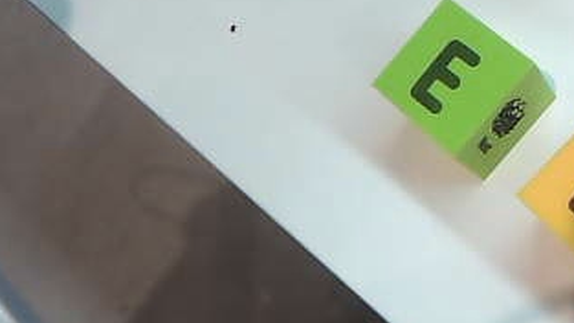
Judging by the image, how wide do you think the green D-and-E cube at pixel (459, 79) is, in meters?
I'd put it at 0.066 m.
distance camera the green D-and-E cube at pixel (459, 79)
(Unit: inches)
Approximately 13.4 in.
